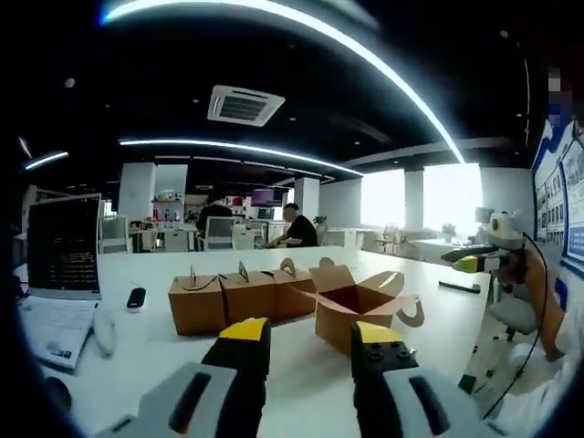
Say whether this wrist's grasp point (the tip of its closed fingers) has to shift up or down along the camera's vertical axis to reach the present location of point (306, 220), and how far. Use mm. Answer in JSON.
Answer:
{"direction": "up", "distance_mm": 265}

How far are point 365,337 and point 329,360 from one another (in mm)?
210

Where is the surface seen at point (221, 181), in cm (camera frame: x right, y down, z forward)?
(-266.4, -170.3, 545.7)

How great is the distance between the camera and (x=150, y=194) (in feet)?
11.603

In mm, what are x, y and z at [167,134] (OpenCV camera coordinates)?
(-2701, -1963, 2629)

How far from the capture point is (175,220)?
3.126 metres

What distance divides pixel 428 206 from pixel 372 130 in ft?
7.160

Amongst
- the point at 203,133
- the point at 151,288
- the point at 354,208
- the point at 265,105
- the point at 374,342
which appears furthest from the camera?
the point at 354,208

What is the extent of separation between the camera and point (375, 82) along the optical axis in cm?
176.4

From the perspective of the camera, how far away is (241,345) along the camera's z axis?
0.077m

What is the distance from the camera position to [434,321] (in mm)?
323

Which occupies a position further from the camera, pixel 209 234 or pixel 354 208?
pixel 354 208

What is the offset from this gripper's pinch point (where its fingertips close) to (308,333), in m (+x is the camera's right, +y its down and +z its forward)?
(0.007, 0.128, 0.195)

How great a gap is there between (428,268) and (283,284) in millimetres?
785

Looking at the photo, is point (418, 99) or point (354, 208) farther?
point (354, 208)

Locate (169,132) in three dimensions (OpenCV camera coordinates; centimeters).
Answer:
(-261.6, -196.1, 258.5)

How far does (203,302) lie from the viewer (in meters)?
0.275

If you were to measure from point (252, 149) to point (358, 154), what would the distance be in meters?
2.568

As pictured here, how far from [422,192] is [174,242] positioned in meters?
5.170

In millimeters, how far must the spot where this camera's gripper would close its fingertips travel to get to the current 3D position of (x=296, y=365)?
172

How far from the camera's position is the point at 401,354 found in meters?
0.062

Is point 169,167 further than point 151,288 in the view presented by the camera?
Yes

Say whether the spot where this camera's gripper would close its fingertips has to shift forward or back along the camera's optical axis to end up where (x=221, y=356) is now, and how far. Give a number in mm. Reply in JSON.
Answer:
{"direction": "back", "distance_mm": 58}

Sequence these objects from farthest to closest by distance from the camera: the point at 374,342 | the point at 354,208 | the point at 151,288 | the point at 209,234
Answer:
the point at 354,208 → the point at 209,234 → the point at 151,288 → the point at 374,342

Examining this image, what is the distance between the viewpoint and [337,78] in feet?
5.839

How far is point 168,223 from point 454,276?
382.3 cm

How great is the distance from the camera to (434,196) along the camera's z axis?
145.35 inches
